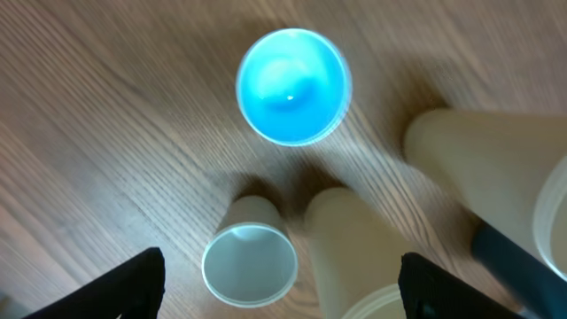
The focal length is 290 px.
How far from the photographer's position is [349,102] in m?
0.284

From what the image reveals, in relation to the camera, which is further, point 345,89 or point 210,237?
point 210,237

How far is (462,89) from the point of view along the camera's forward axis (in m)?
0.289

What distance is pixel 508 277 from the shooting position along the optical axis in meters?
0.289

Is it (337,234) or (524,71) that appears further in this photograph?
(524,71)

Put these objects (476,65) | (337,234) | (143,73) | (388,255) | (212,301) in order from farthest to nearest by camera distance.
1. (212,301)
2. (476,65)
3. (143,73)
4. (337,234)
5. (388,255)

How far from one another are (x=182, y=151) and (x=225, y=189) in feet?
0.189

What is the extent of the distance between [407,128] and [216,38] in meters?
0.206

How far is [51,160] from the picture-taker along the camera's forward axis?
0.277 meters

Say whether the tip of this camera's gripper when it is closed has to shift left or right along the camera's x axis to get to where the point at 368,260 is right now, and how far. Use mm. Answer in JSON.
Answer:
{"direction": "right", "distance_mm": 55}

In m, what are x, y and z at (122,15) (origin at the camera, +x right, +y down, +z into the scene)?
(-0.140, -0.126, 0.247)

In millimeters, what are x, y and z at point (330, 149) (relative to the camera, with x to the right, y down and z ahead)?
(47, -12, 296)

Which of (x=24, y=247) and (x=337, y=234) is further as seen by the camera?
(x=24, y=247)

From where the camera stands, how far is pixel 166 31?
25.3 cm

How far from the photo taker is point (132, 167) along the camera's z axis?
0.285 meters

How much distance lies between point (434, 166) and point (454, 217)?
0.126 m

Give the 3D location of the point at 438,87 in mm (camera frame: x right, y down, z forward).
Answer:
(154, -73, 287)

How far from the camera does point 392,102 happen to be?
287 mm

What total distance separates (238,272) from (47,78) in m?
0.249

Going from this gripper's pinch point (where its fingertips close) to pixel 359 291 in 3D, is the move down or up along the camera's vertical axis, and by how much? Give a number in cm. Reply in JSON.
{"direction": "down", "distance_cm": 4.3}

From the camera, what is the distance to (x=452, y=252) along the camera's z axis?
344 millimetres

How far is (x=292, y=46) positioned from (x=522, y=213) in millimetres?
206

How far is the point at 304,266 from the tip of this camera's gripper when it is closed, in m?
0.255

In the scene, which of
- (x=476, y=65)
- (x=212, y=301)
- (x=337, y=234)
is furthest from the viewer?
(x=212, y=301)

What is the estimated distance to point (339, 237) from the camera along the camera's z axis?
222mm

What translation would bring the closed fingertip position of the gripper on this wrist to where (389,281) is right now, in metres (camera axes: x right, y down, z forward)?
(0.061, 0.036, 0.069)

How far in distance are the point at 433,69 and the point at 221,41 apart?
0.673ft
